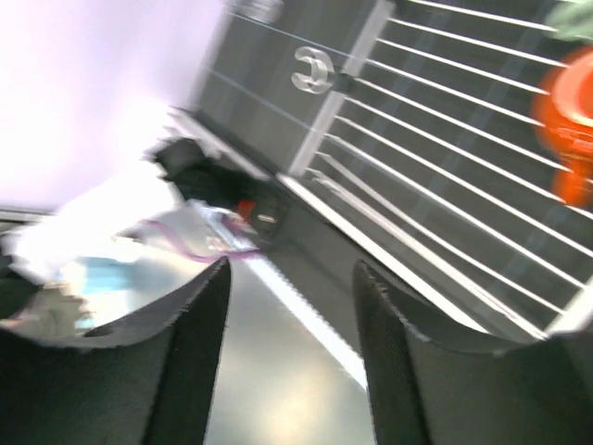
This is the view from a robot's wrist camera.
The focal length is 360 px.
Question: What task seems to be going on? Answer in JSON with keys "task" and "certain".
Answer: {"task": "possibly moving items to or from a rack; the open gripper isn't clearly holding anything", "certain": false}

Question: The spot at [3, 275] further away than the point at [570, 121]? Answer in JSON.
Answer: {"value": true}

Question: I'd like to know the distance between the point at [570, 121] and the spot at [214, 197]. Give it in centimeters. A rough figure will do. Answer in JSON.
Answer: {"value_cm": 41}

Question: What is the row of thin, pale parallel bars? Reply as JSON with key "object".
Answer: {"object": "wire rack or grate"}

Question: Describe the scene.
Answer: A gripper with two black fingers is over a shiny grey surface, beside a dark container or rack with pale parallel bars. A glossy orange-red object sits at the right, next to something pale green. The left side is bright and blurry, with white, black and light blue shapes and a thin purple cord or strip.

